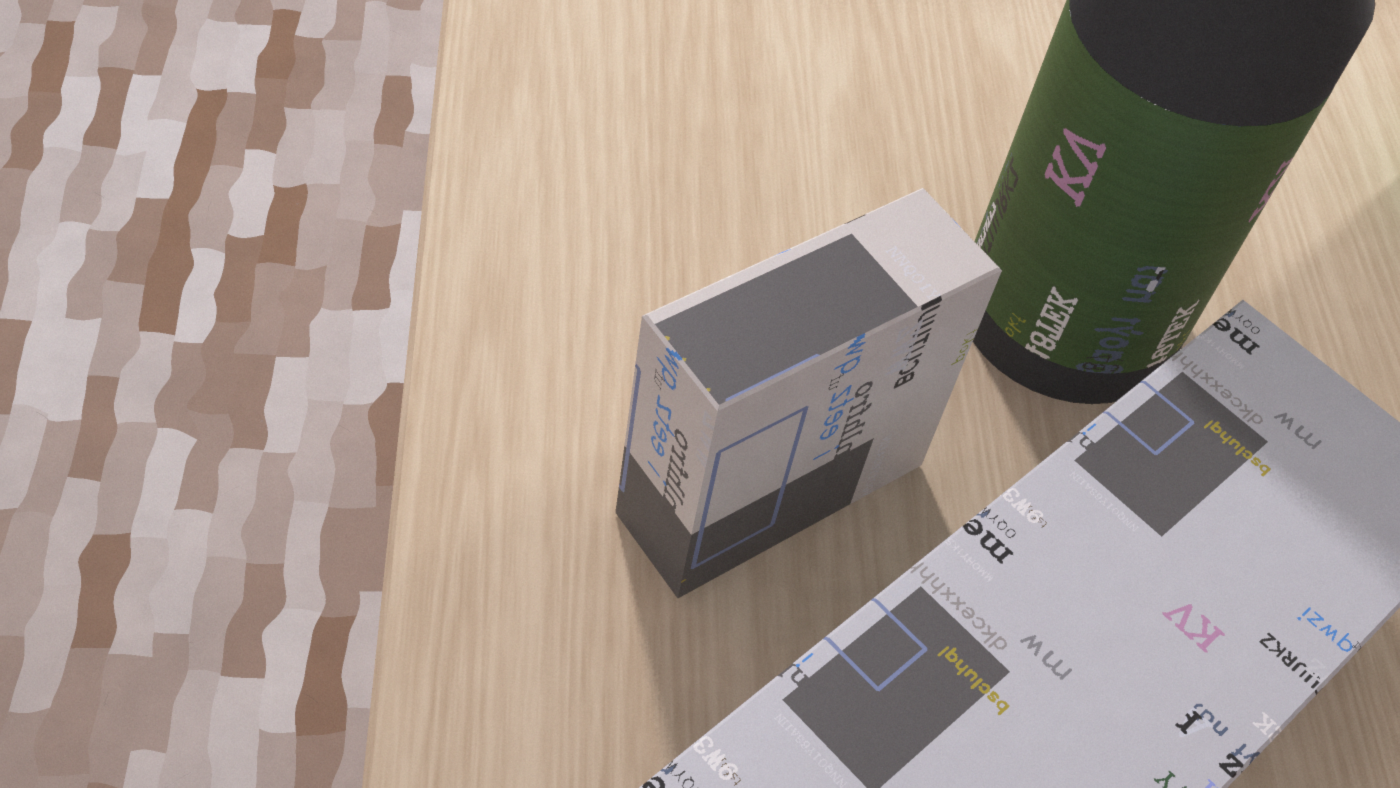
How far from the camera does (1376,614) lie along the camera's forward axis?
1.113 ft

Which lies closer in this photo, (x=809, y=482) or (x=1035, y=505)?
(x=1035, y=505)

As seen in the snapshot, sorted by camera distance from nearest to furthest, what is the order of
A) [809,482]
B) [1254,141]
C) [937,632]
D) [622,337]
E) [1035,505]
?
[937,632], [1035,505], [1254,141], [809,482], [622,337]

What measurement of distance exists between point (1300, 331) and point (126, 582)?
919 millimetres

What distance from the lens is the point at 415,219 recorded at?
1398 millimetres

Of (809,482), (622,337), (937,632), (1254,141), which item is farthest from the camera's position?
(622,337)

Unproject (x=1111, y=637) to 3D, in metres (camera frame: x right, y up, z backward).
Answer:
(0.085, -0.050, -0.328)

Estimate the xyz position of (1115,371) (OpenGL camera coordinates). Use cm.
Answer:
(11.6, 0.6, -44.7)

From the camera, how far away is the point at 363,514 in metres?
1.219

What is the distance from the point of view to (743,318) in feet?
1.162

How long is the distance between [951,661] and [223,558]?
95.5 cm

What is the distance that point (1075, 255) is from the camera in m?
0.416

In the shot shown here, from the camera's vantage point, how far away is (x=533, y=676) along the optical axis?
390mm

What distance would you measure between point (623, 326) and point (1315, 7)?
0.658ft

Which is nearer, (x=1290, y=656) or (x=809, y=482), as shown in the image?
(x=1290, y=656)

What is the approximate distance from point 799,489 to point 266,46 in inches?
48.61

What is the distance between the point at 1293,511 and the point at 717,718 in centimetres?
14.2

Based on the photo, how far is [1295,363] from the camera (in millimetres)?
378

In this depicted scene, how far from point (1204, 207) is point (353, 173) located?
112.6cm

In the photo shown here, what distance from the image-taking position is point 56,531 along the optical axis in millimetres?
1181

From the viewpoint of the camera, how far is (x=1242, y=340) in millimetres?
380

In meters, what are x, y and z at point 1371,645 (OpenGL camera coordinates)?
(0.178, -0.067, -0.423)
